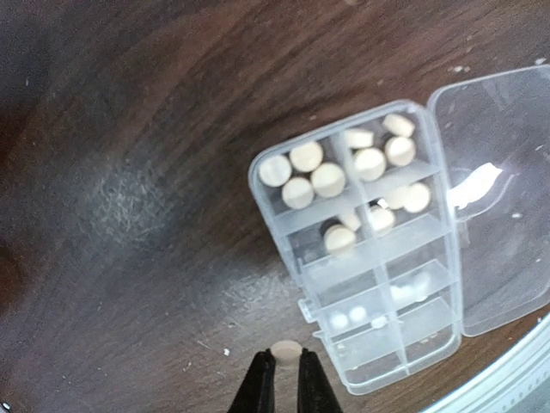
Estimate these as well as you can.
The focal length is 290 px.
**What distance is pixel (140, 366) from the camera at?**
137 mm

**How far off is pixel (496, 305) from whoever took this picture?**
140 mm

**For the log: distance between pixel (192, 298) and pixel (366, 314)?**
81 mm

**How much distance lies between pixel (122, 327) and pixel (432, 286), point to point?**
155 mm

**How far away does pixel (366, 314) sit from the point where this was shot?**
128 mm

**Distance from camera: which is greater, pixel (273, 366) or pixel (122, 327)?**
Pixel (122, 327)

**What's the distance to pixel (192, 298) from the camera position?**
123 mm

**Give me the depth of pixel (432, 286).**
120 mm

